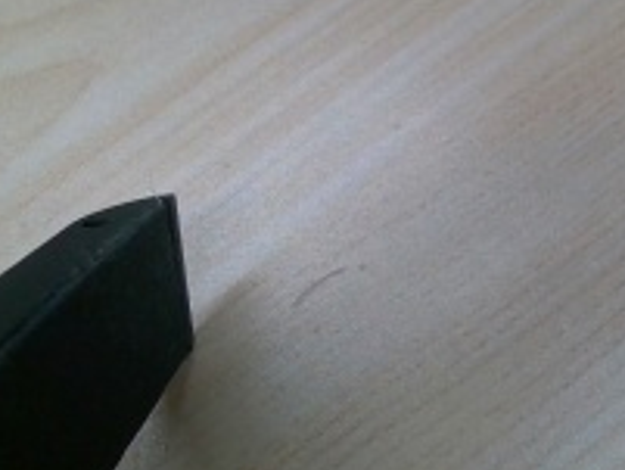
| farthest of the point at (141, 334) and the point at (583, 101) | point at (583, 101) |
| sensor-to-point at (567, 256) distance (centimetres) | 9.8 |
| the point at (474, 129) distance from the point at (583, 101) (centimetres) | 1.9 |
| camera depth of the point at (328, 178) (centimetres) | 11.1 |
| camera depth of the point at (573, 132) (centimetres) | 10.6 |
| camera depth of the point at (474, 129) (centimetres) | 10.9 |
